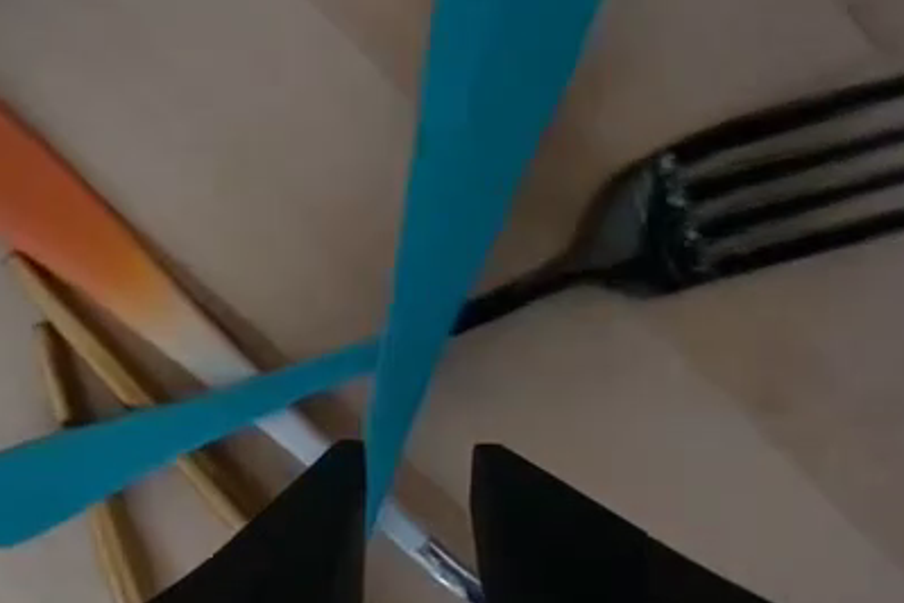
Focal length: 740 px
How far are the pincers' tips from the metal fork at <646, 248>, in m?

0.047m.

